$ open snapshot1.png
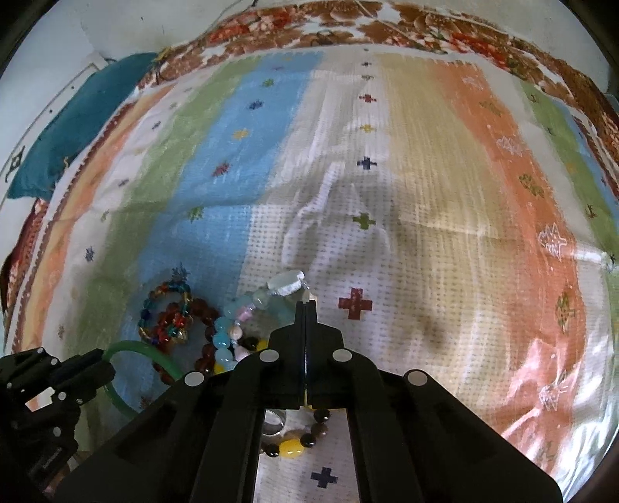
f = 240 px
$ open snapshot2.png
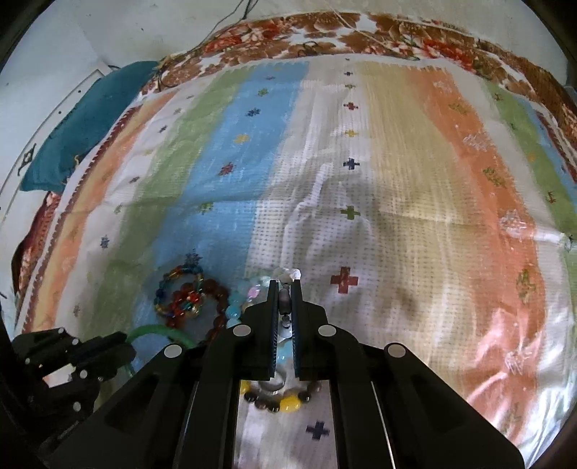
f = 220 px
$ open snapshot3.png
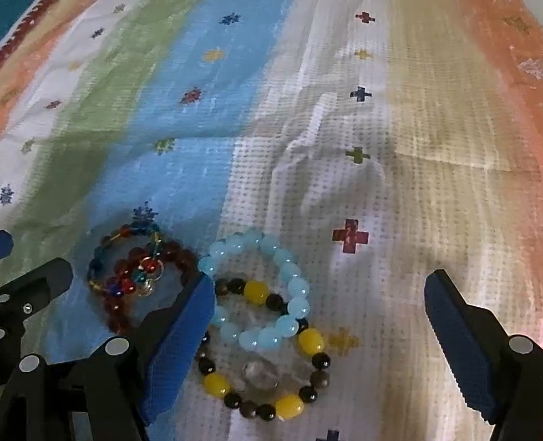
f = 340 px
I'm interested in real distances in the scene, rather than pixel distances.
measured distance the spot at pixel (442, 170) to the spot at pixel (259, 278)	13 cm
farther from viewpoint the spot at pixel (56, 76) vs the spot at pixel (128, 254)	The spot at pixel (56, 76)
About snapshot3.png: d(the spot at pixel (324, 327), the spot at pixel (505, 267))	11 cm
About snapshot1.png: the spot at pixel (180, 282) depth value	17 cm
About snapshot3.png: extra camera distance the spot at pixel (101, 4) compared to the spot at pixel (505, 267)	24 cm
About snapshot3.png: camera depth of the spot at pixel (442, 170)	20 cm
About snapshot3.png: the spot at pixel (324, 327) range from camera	17 cm
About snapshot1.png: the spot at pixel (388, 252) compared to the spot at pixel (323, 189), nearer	The spot at pixel (388, 252)
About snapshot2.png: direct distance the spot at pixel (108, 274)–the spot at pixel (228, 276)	19 cm
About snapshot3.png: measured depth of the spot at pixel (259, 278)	19 cm
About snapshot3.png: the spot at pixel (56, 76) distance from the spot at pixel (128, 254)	29 cm
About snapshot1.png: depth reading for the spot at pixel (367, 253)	15 cm
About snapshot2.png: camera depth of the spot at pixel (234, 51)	48 cm
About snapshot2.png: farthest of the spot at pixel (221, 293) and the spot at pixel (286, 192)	The spot at pixel (286, 192)
